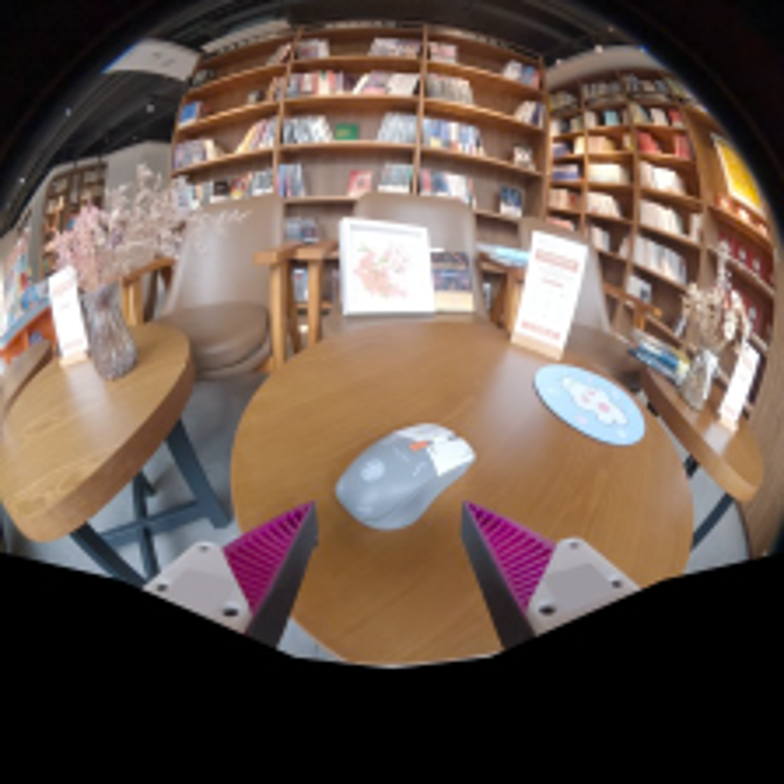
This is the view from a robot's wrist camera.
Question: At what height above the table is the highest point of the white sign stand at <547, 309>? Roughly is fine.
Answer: about 20 cm

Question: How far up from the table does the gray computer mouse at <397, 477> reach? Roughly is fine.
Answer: about 4 cm

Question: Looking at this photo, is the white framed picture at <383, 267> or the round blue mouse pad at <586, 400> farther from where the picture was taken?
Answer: the white framed picture

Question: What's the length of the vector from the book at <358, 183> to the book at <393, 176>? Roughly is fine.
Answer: about 31 cm

